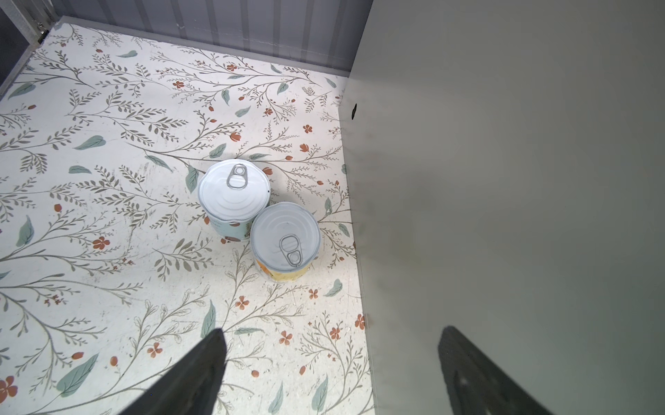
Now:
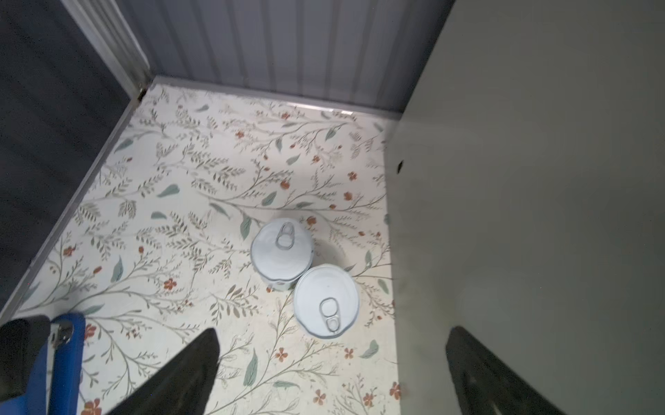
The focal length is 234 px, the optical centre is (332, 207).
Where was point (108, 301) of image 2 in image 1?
[15, 267]
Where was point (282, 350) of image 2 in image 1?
[242, 298]
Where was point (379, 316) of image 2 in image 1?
[342, 257]
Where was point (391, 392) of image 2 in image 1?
[356, 324]
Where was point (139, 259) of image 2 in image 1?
[56, 219]
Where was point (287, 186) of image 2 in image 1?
[238, 138]
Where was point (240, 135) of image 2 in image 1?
[179, 85]
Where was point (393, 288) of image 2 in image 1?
[354, 231]
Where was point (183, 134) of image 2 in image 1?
[106, 81]
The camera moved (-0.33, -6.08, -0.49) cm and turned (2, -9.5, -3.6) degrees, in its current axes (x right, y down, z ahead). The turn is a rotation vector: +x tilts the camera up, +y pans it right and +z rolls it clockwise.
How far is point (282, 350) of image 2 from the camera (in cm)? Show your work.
Same point in image 1: (242, 298)
Lens distortion: small, but non-square pixels can throw off triangulation
Depth ≈ 28.6 cm
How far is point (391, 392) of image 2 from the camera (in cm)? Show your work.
Same point in image 1: (356, 324)
Lens distortion: small, but non-square pixels can throw off triangulation
Depth ≈ 28.1 cm
